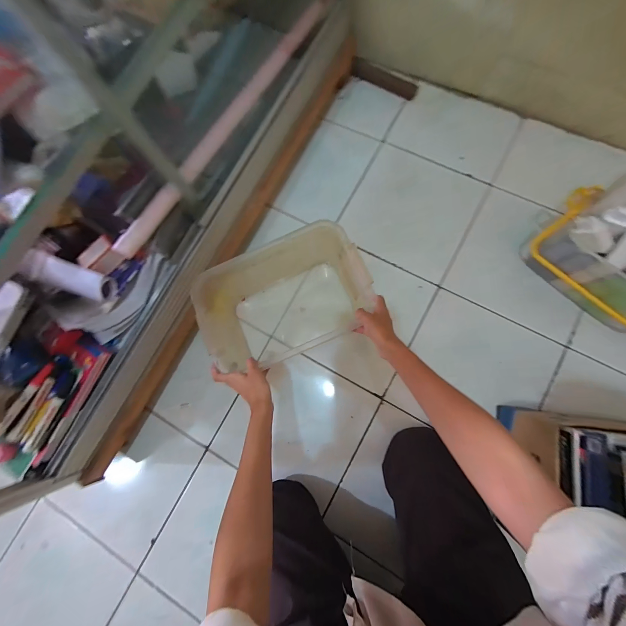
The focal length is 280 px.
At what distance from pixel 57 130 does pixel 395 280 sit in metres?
0.627

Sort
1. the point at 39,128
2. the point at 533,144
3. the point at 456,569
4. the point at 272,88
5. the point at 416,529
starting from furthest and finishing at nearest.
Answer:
the point at 533,144 > the point at 272,88 > the point at 416,529 > the point at 456,569 > the point at 39,128

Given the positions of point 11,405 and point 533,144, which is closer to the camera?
point 11,405

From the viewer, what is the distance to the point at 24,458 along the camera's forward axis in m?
0.484

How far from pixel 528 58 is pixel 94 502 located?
1.402 meters

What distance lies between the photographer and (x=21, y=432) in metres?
0.489

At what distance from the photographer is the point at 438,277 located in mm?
689

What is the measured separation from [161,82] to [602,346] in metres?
1.069

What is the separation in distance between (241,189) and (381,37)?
1.847 ft

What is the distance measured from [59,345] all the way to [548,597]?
0.714 m

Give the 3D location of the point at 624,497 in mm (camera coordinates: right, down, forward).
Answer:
(395, 234, 361)

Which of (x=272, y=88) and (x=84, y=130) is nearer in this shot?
(x=84, y=130)

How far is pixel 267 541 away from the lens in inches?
12.96

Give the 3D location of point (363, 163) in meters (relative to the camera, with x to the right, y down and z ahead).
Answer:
(0.132, -0.393, 0.748)

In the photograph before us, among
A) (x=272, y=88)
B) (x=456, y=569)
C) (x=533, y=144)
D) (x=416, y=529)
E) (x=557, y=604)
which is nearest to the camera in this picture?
(x=557, y=604)

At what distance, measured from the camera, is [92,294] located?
0.489 metres

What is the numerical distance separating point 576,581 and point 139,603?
2.731 ft

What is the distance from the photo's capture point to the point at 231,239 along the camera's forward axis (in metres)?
0.647

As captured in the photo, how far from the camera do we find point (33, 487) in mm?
466

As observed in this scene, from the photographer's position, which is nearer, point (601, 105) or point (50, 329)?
point (50, 329)

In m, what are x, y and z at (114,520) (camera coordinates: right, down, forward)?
(-0.469, 0.490, 0.674)

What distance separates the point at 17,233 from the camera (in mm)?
325

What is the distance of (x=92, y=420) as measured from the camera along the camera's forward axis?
0.516 m
